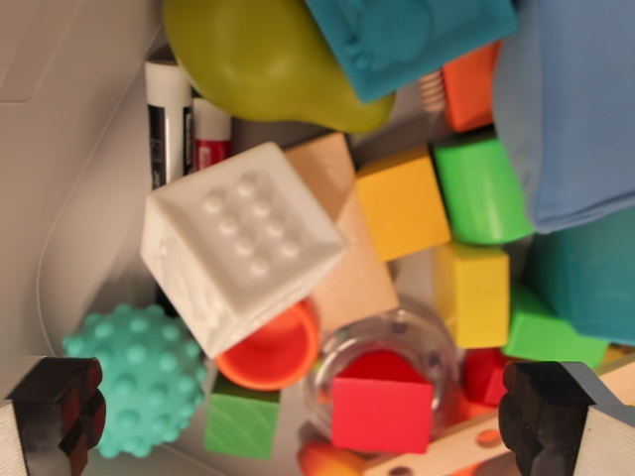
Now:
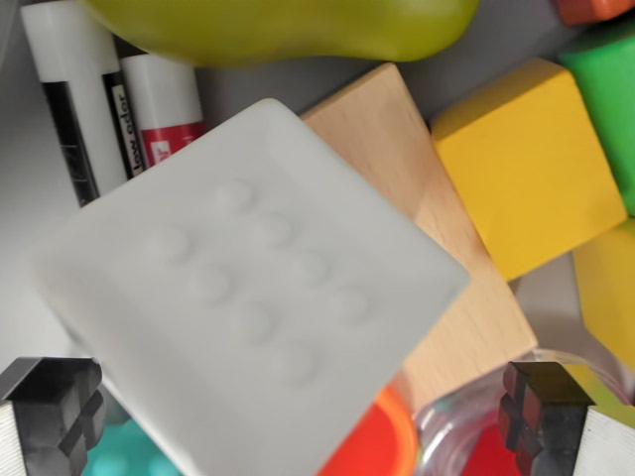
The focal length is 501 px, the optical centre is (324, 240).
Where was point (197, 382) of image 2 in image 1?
[219, 264]
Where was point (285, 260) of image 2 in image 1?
[265, 221]
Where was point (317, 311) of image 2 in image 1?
[276, 247]
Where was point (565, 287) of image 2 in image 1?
[425, 278]
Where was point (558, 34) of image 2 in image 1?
[440, 131]
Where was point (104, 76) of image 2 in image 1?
[184, 108]
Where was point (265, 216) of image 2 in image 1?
[260, 200]
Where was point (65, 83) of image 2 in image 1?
[162, 108]
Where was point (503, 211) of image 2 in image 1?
[385, 223]
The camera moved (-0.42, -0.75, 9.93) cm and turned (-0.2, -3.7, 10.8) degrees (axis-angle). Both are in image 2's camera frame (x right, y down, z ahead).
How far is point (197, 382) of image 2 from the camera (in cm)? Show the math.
In image 1: (219, 264)
Lens distortion: small
With the camera's turn undone = (219, 264) rotated by (0.2, 3.7, -10.8) degrees = (258, 278)
Disparity in y = 278 − 382 = -104 px
Pixels from centre = 278 − 240 = 38 px
Depth = (focal length × move down − pixels from centre × move ahead) ÷ disparity = (501 × (-0.75) − 38 × 9.93) ÷ (-104) = (-375.75 − 377.34) ÷ (-104) = -753.09 ÷ (-104) = 7.2 cm
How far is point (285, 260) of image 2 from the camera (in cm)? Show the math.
In image 1: (265, 221)
Lens distortion: small
With the camera's turn undone = (265, 221) rotated by (0.2, 3.7, -10.8) degrees = (295, 228)
Disparity in y = 228 − 260 = -32 px
Pixels from centre = 228 − 240 = -12 px
Depth = (focal length × move down − pixels from centre × move ahead) ÷ disparity = (501 × (-0.75) − (-12) × 9.93) ÷ (-32) = (-375.75 − (-119.16)) ÷ (-32) = -256.59 ÷ (-32) = 8.0 cm
